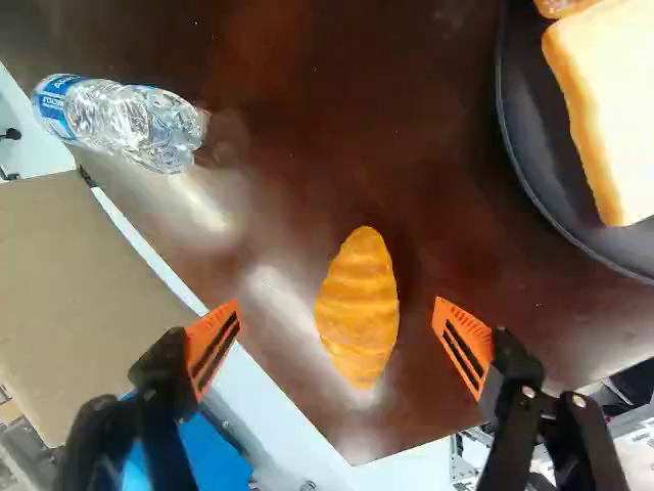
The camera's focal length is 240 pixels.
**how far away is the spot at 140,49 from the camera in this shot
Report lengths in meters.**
0.214 metres.

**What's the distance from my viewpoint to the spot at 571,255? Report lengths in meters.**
0.151 metres.

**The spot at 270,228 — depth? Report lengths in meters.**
0.221 metres.

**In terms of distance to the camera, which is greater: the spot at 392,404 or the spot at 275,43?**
The spot at 392,404.

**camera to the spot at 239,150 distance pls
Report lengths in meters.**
0.209 metres.

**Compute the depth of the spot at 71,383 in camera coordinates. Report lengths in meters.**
0.354 metres.

